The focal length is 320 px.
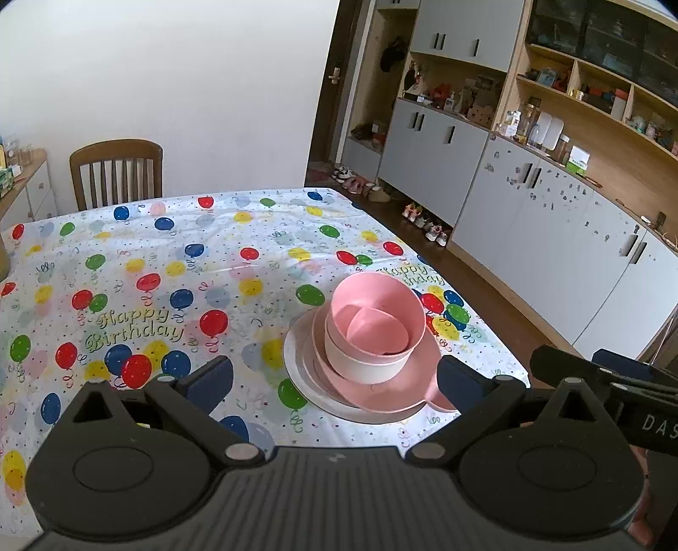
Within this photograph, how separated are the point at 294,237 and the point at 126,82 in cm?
105.8

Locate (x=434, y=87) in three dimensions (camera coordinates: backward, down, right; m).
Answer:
(-2.402, -1.782, 0.901)

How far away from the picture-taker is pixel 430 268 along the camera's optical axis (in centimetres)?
66.9

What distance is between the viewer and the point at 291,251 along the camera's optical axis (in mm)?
620

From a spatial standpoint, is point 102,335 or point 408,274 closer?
point 102,335

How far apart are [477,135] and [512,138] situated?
0.848ft

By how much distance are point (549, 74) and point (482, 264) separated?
1.52 meters

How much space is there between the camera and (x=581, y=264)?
58.58 inches

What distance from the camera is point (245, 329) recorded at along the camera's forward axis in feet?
1.45

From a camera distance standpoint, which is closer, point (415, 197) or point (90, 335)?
point (90, 335)

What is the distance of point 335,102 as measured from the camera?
9.960ft

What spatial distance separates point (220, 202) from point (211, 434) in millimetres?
738

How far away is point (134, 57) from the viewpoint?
2.699 ft

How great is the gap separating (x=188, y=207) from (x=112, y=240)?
20.3cm

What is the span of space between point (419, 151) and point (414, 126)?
236 millimetres

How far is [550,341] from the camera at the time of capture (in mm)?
1743

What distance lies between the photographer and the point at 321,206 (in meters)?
0.81

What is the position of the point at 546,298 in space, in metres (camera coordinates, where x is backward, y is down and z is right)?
(-1.747, 0.104, 1.378)

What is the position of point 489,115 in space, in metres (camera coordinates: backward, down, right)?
(-1.939, -1.254, 1.153)

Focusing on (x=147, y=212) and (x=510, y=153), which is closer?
(x=147, y=212)

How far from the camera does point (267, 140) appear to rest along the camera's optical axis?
1.39 metres

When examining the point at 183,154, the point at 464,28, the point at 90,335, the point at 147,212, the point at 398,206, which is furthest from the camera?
the point at 398,206

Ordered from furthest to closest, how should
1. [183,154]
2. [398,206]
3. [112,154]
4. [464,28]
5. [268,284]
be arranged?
[398,206], [464,28], [183,154], [112,154], [268,284]
